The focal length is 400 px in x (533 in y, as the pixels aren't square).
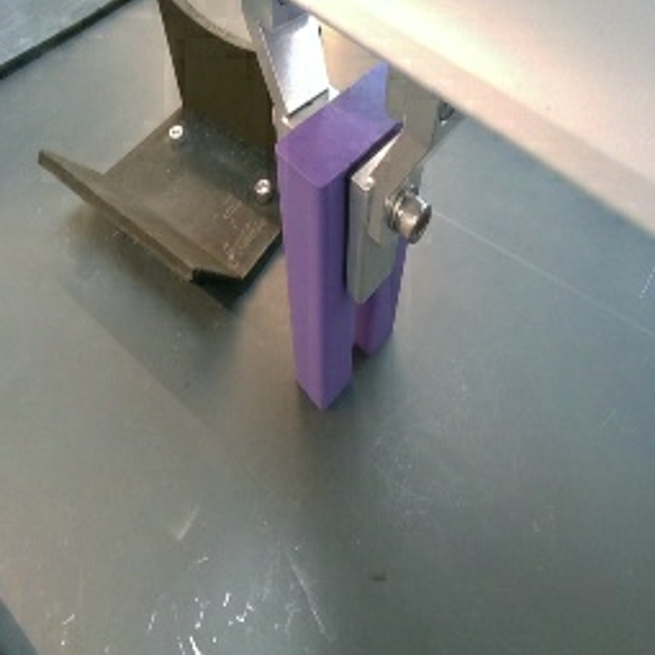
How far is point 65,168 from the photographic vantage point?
0.209 m

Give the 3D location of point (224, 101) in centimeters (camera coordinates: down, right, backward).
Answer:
(-11.0, -6.6, -25.6)

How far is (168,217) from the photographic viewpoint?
236mm

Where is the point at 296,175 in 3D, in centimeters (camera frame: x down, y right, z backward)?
(-3.4, -0.9, -11.9)

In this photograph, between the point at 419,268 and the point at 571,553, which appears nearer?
the point at 571,553

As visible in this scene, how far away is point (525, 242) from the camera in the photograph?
235 mm

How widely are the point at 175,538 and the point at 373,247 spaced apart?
119 mm

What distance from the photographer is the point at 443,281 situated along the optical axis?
0.222 metres

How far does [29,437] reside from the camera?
182 mm

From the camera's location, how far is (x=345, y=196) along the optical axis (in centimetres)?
12.3

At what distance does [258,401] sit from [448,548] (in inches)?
3.75

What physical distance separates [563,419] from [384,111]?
5.42 inches

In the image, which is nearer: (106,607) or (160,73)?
(106,607)

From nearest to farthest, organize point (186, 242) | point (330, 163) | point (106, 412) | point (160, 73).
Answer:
point (330, 163) → point (106, 412) → point (186, 242) → point (160, 73)

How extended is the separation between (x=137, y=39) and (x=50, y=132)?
106mm

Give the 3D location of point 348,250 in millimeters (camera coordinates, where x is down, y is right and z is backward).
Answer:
(-20, 7, -136)

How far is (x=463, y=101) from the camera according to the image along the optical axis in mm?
74

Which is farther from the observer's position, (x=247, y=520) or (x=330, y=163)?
(x=247, y=520)

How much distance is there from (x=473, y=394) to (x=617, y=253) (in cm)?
11.9

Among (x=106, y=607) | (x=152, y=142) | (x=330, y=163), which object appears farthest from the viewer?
(x=152, y=142)

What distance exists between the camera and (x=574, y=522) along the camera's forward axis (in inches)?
6.53

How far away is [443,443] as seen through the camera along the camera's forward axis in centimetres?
18.1

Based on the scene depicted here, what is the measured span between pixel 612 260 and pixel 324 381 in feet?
0.585
